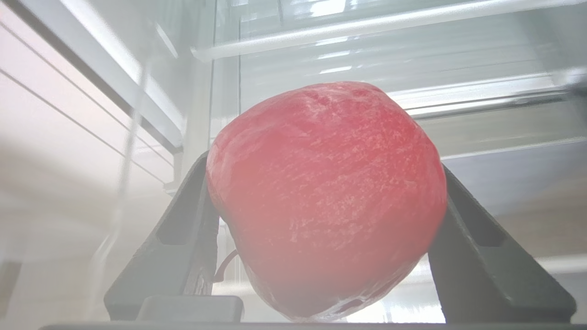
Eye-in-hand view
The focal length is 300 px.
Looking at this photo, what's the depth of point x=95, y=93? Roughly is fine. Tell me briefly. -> Looks like 375 mm.
